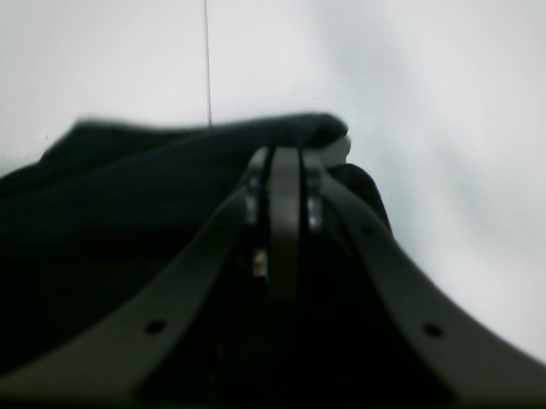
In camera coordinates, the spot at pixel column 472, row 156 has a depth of 22 cm.
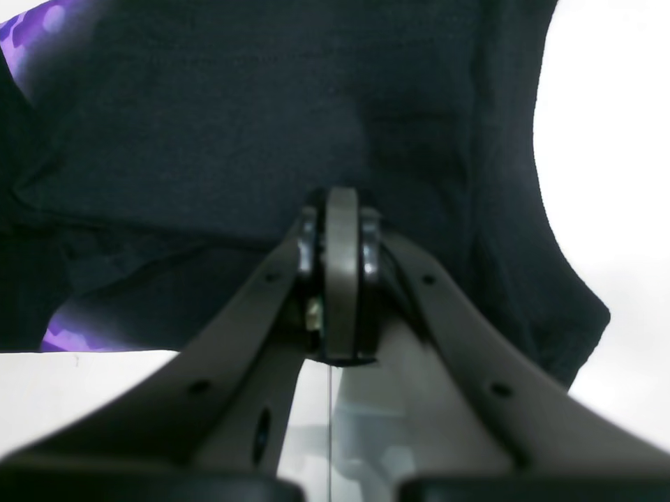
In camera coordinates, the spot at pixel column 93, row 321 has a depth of 18 cm.
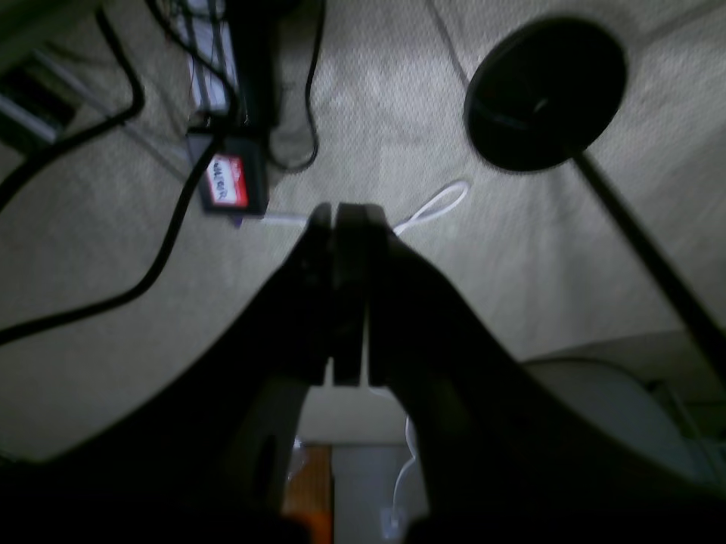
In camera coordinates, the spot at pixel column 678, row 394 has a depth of 125 cm.
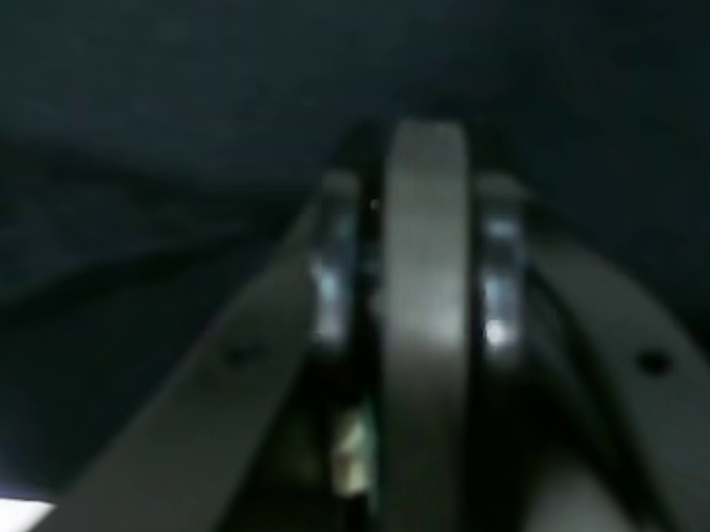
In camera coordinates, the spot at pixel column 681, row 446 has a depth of 7 cm.
